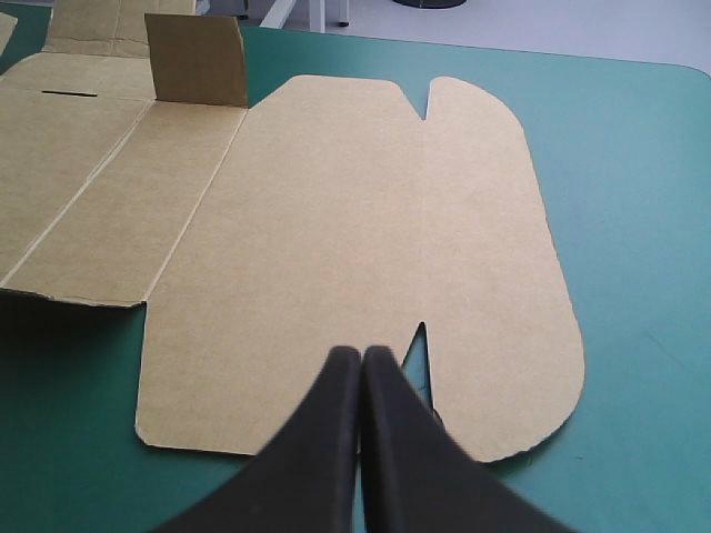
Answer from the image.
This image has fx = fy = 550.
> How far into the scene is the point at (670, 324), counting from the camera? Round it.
36 cm
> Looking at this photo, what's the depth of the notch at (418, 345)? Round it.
34 cm
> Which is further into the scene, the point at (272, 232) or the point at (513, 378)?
The point at (272, 232)
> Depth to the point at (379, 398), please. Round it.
10 cm
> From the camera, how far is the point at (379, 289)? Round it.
37 cm
